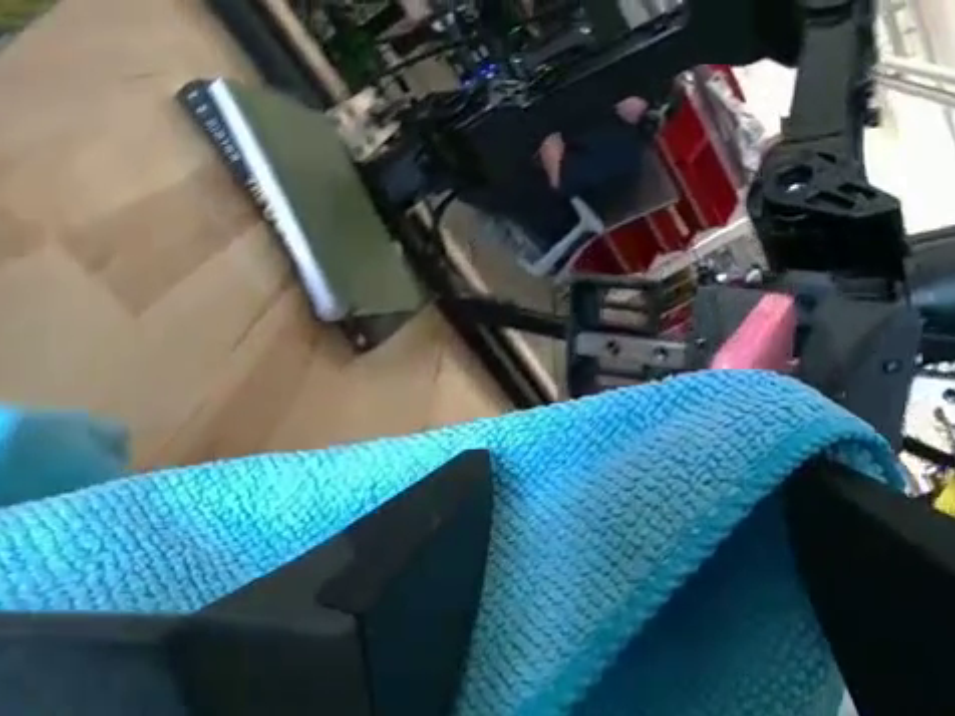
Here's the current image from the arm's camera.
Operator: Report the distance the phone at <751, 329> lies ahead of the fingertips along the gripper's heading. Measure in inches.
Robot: 4 inches
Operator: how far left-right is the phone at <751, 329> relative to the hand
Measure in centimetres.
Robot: right: 4 centimetres
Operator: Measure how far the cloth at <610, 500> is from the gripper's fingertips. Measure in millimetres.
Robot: 15 millimetres
